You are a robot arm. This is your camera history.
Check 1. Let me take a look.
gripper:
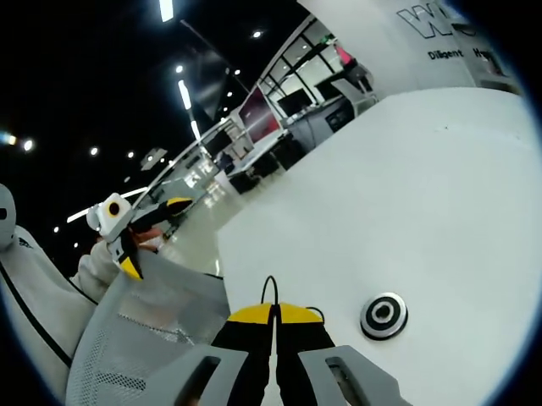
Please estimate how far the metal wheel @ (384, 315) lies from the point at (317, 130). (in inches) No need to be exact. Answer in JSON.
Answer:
{"estimate_in": 84}
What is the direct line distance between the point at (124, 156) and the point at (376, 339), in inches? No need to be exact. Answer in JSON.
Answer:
{"estimate_in": 179}
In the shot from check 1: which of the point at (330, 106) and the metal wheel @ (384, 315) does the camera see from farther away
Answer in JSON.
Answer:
{"estimate": "point at (330, 106)"}
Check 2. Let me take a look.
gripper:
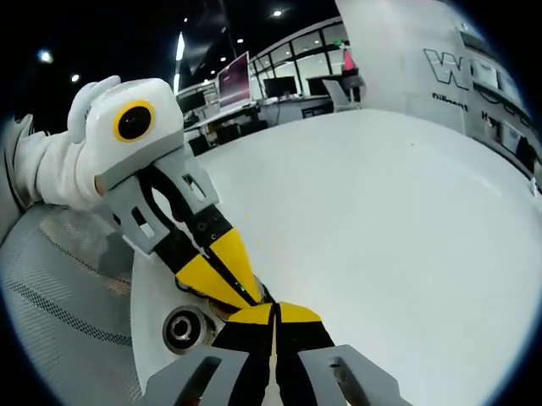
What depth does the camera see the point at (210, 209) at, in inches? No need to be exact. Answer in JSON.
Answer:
{"estimate_in": 5}
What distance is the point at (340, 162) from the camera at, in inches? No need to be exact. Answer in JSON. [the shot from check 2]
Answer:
{"estimate_in": 11}
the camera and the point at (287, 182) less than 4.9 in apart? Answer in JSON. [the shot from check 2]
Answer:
{"estimate": false}
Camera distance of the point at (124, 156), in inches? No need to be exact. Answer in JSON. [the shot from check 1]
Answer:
{"estimate_in": 111}
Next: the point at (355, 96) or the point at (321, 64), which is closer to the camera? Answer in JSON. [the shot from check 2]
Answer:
{"estimate": "point at (355, 96)"}
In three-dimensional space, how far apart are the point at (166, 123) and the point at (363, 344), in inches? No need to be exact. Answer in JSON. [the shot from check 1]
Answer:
{"estimate_in": 167}
